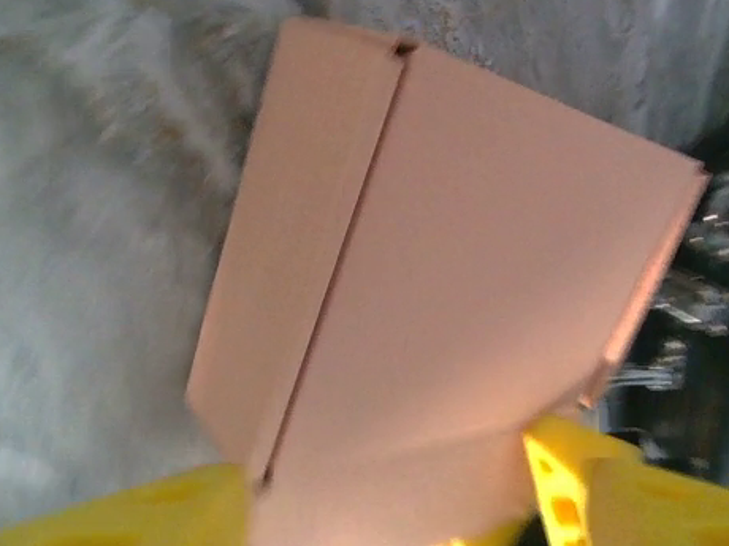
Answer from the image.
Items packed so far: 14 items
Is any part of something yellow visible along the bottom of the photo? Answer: Yes, on both sides.
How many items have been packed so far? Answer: 14 items
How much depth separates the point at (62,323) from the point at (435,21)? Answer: The gap is 2.3 centimeters.
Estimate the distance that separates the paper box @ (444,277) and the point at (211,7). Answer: About 7.9 centimeters apart.
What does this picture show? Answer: A plain brown piece of folded cardboard, seen close up between yellow gripper parts, with a blurry grey surface behind it.
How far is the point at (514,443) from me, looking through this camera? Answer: It's 20.7 centimeters away.
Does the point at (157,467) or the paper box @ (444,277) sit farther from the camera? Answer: The point at (157,467), by depth.
